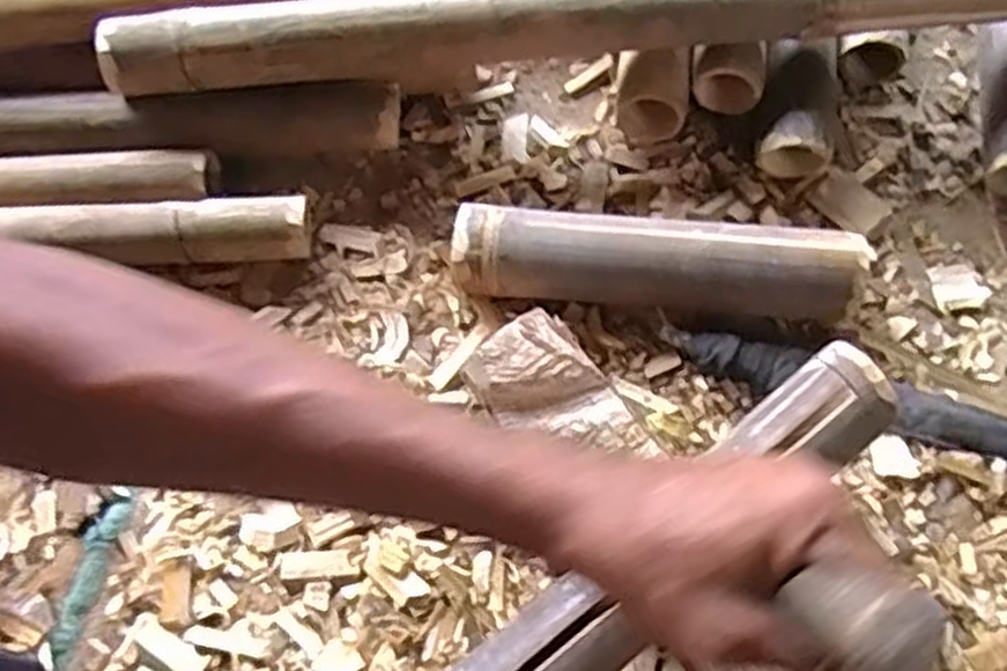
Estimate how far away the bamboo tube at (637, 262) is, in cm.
61.4
